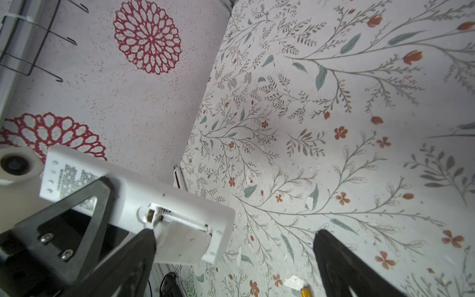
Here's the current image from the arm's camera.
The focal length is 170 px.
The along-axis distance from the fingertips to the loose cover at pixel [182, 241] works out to 2.9 centimetres.
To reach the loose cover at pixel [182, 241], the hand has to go left.
